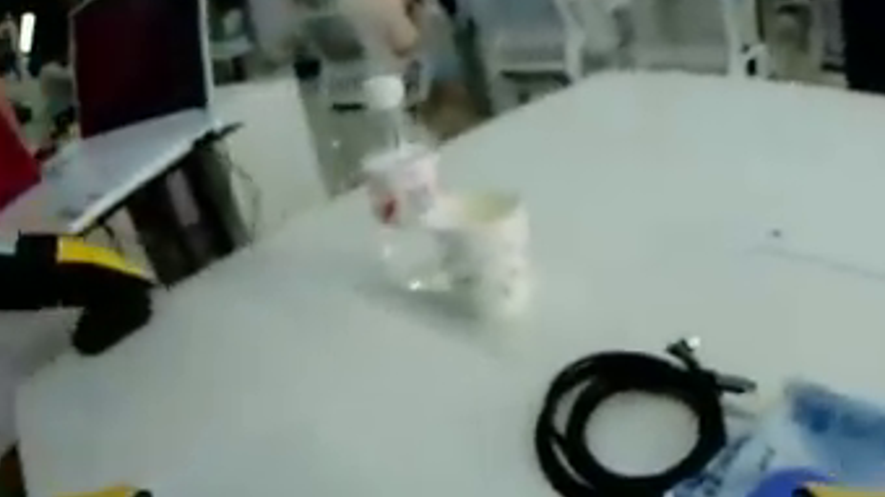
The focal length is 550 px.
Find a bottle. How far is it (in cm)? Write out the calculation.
Pixel: (396, 165)
Edge pixels: (365, 183), (435, 183)
Apparent span = 435 - 365 = 70 px
Actual span ≈ 5.5 cm
Depth = focal length × actual span / apparent span = 550 × 5.5 / 70 = 43.2 cm
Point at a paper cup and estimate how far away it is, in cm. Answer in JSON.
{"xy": [477, 230], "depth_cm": 37.3}
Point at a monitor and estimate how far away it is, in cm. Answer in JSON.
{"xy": [141, 27], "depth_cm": 59.9}
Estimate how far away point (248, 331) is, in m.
0.456
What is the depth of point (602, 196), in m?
0.562
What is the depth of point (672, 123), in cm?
73.1
